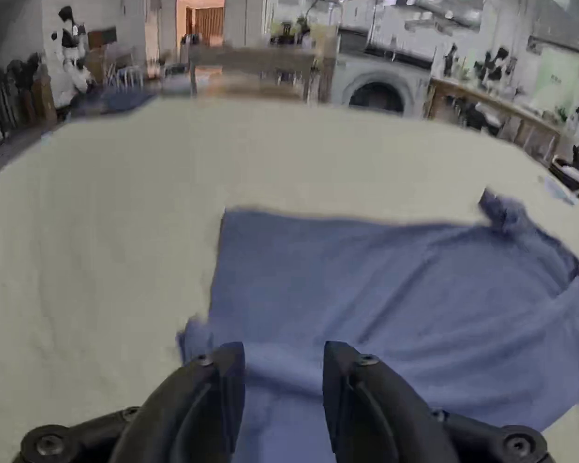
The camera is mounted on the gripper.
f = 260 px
From the lens, the spot at pixel (123, 27) is about 3661 mm away.
In the comparison between the spot at pixel (410, 174) and the spot at pixel (80, 365), the closer to the camera is the spot at pixel (80, 365).
From the lens, the spot at pixel (267, 328) is about 234 mm away.
The vector from the spot at pixel (123, 27) to the spot at pixel (410, 174) has a length of 6329 mm.
In camera coordinates, the spot at pixel (85, 228) has a depth of 300 mm.
By my estimate, the spot at pixel (317, 141) is 604 mm from the camera.
